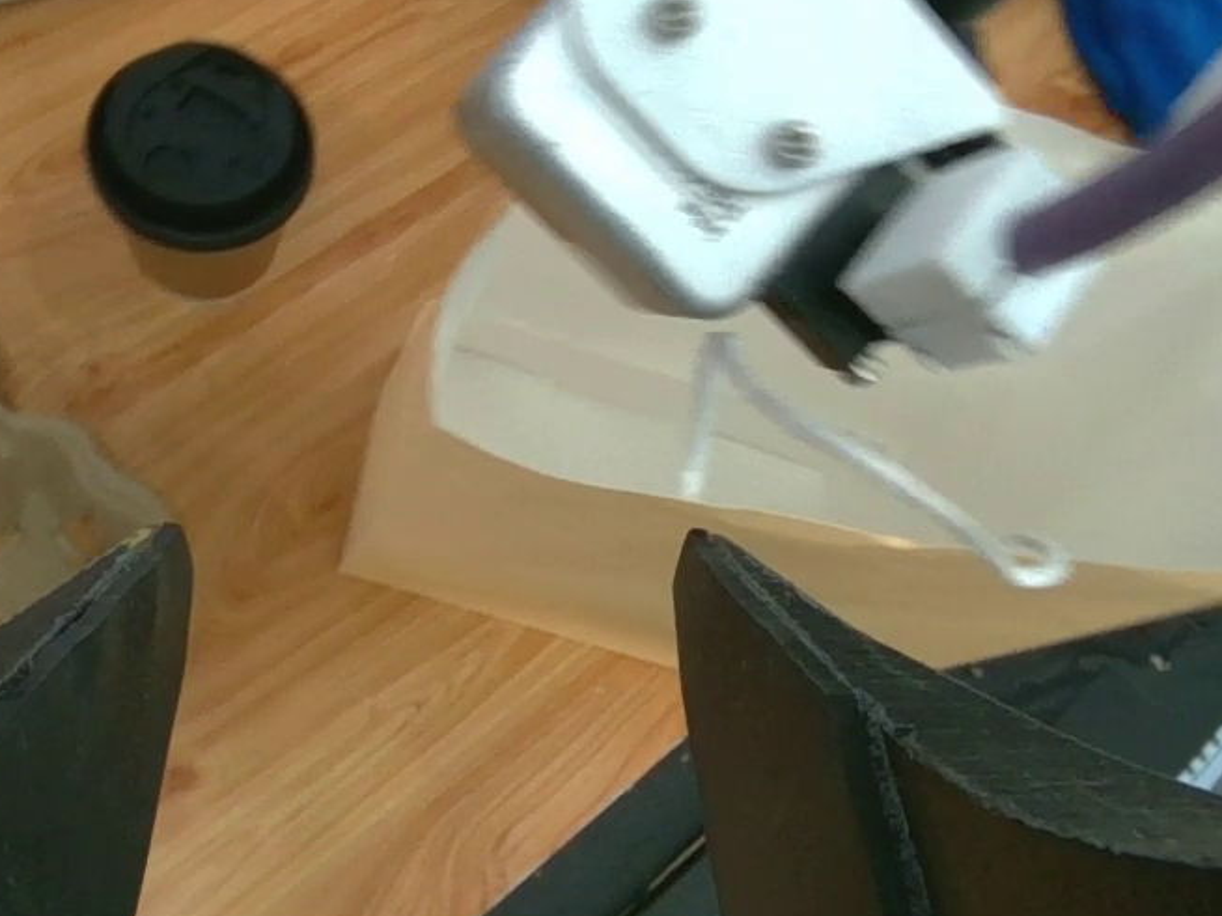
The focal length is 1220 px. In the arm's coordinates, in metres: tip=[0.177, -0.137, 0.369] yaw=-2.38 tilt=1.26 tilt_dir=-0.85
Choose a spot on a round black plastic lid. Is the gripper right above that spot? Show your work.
Round black plastic lid: at (200, 133)
Spot straight below the gripper: (296, 782)
Offset right in the image ≈ -0.055 m
Offset up in the image ≈ 0.228 m
Image right, in the arm's axes = (cos(yaw), sin(yaw)) = (cos(-2.38), sin(-2.38)) = (-0.724, -0.690)
Image up, in the arm's axes = (-sin(yaw), cos(yaw)) = (0.690, -0.724)
Move = offset right · image right + offset up · image up = -0.055 · (-0.724, -0.690) + 0.228 · (0.690, -0.724) = (0.197, -0.127) m
Goal = tip + move = (0.177, -0.137) + (0.197, -0.127) = (0.374, -0.264) m
Length of the move = √(0.197² + (-0.127)²) = 0.234 m
Lined up (within 0.02 m)? 0.234 ≥ 0.02, so no
